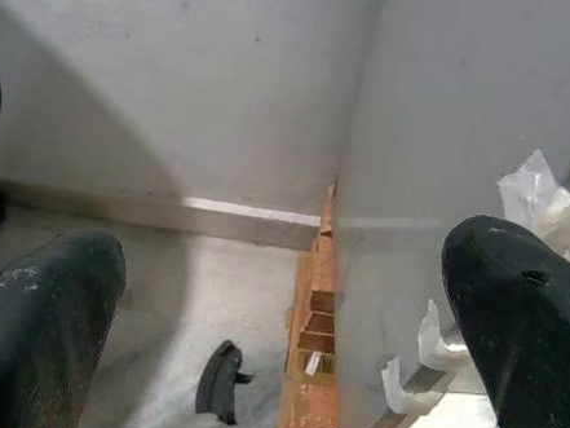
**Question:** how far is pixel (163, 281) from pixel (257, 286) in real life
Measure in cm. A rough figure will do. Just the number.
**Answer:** 16

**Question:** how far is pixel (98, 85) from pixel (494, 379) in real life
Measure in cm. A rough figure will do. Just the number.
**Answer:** 75

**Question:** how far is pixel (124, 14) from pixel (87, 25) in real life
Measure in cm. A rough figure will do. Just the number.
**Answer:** 6

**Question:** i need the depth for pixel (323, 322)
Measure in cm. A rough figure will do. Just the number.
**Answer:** 76

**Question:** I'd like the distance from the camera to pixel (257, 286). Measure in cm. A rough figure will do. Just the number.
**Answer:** 91

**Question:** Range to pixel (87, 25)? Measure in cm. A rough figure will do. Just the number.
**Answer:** 67

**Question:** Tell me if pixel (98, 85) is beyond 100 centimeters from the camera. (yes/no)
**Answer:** No

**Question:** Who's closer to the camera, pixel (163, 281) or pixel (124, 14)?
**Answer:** pixel (124, 14)

